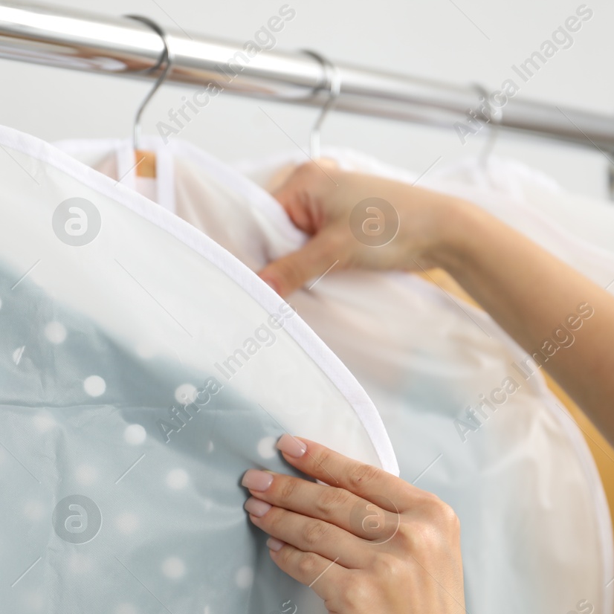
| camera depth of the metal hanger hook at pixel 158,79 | 60.9 cm |
